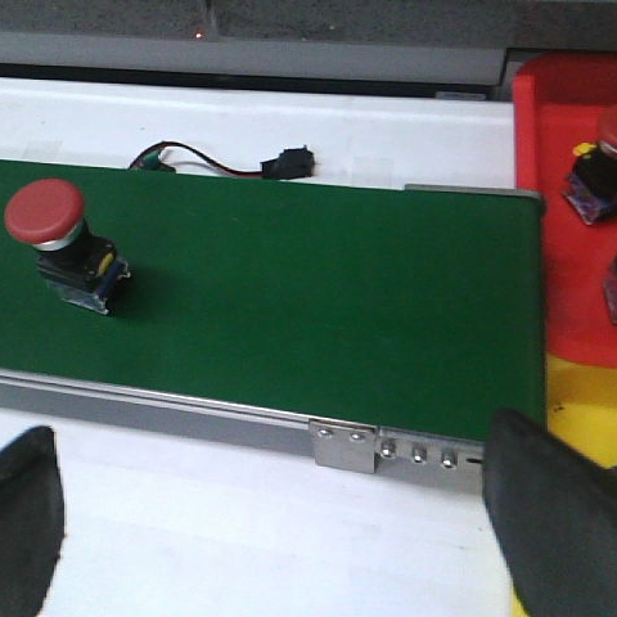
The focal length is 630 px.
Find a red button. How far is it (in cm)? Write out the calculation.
Pixel: (43, 212)
Endpoints: (4, 220), (84, 200)
Size in pixels = √((84 − 4)² + (220 − 200)²) = 82 px
True size ≈ 3.7 cm
Distance from the camera = focal length × true size / size in pixels = 630 × 3.7 / 82 = 28.4 cm
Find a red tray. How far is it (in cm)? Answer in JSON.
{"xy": [562, 90], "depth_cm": 47.9}
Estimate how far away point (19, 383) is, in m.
0.352
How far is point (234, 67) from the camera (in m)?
0.538
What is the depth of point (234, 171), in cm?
48.6
